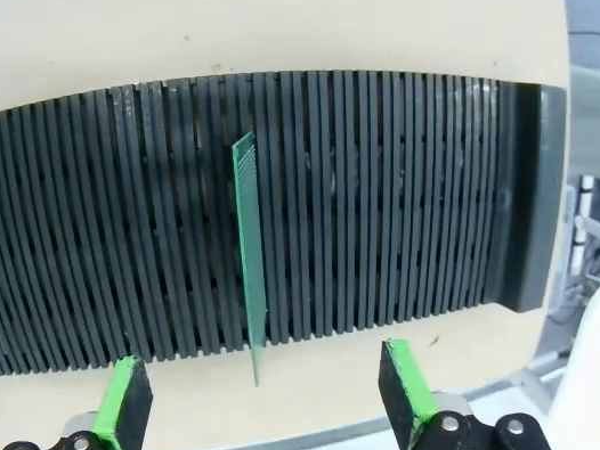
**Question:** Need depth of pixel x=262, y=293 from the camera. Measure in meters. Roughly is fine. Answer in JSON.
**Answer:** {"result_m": 0.26}

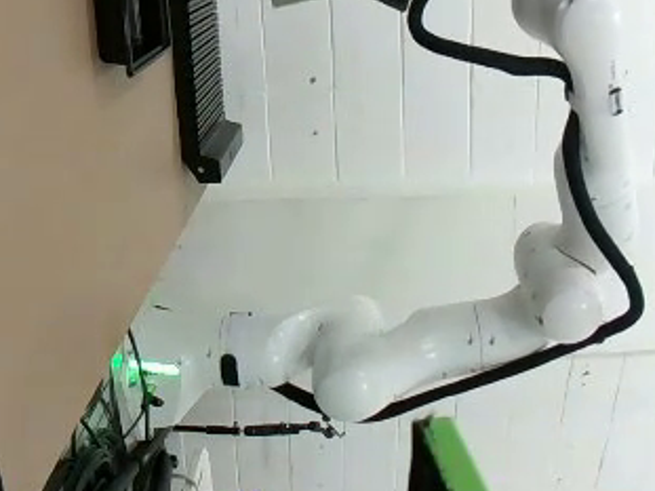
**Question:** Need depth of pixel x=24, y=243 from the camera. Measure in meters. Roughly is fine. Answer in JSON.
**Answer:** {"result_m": 0.46}

